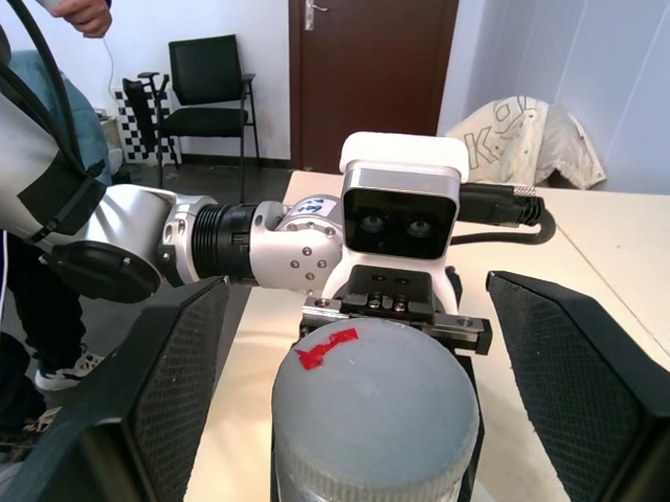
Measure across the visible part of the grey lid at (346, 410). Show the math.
Real size ≈ 4.3 cm
Edges: (273, 410), (476, 410)
Apparent size = 476 - 273 = 203 px
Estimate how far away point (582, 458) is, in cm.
6.8
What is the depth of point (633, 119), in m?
0.976
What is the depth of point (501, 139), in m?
1.383
